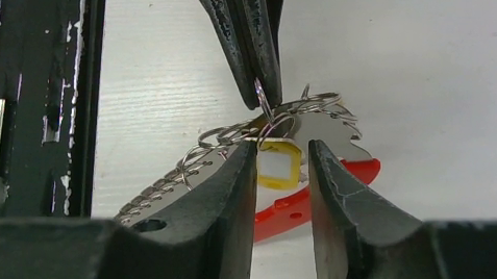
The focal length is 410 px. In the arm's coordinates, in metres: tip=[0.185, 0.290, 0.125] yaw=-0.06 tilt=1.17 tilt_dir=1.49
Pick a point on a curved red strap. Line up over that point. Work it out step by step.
Curved red strap: pixel (290, 211)
Going straight down, the gripper lands at: (283, 150)
Offset right in the image: about 0.004 m
Offset up in the image: about -0.022 m
Image right, in the arm's axes = (cos(yaw), sin(yaw)) = (cos(-0.06), sin(-0.06)) = (0.998, -0.060)
Image up, in the arm's axes = (-sin(yaw), cos(yaw)) = (0.060, 0.998)
Move = offset right * image right + offset up * image up = 0.004 * (0.998, -0.060) + (-0.022) * (0.060, 0.998) = (0.003, -0.022) m
Goal = tip + move = (0.185, 0.290) + (0.003, -0.022) = (0.188, 0.268) m
Distance to move = sqrt(0.003^2 + (-0.022)^2) = 0.022 m
Lined up to begin with (within 0.02 m)? 0.022 >= 0.02, so no
